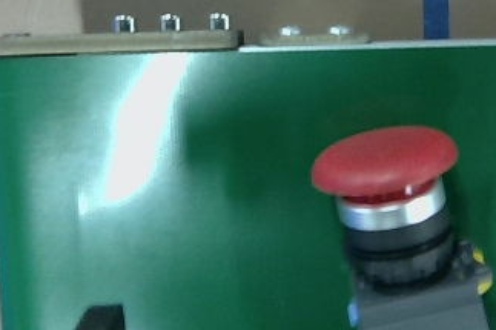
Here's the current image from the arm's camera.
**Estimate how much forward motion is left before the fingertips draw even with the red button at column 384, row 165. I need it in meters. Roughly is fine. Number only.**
0.05

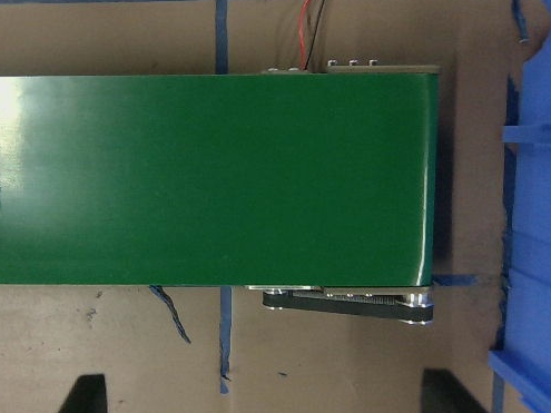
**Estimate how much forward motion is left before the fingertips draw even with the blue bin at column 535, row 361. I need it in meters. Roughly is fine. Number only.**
0.22

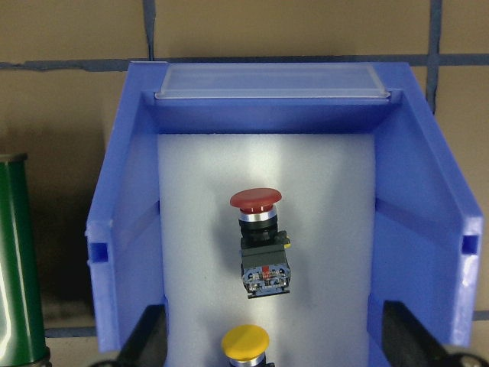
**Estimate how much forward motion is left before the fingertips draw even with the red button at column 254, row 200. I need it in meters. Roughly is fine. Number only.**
0.10

